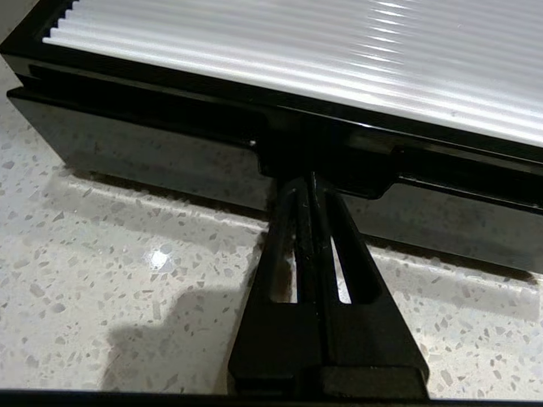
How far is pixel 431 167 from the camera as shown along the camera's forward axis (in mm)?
114

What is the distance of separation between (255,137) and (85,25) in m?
0.068

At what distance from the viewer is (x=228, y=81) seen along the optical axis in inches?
4.40

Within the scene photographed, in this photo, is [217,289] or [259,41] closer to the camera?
[259,41]

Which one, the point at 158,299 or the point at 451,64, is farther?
the point at 158,299

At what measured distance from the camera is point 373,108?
111 mm

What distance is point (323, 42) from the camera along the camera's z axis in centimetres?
12.3

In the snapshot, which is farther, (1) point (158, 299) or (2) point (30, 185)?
(2) point (30, 185)

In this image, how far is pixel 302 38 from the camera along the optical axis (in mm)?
124

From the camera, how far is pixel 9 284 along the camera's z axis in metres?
0.146

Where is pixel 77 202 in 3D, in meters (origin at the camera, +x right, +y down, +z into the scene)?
(-0.087, 0.000, 0.164)

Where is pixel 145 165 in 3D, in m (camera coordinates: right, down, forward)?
(-0.050, -0.015, 0.146)

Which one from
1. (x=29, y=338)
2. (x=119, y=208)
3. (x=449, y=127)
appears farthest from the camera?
(x=119, y=208)

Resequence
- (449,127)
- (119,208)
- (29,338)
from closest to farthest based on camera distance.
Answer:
(449,127)
(29,338)
(119,208)

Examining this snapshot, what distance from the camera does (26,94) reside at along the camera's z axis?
124 millimetres

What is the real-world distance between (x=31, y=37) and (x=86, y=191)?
0.070m

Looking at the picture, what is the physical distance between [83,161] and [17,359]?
7.9 centimetres

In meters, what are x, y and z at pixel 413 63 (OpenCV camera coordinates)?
(0.047, -0.047, 0.121)

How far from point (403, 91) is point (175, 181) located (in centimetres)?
9.3

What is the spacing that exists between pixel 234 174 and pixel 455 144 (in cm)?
7.4

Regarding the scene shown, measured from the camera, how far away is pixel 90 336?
138 mm

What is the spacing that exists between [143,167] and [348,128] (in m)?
0.084

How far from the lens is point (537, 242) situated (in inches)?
4.98
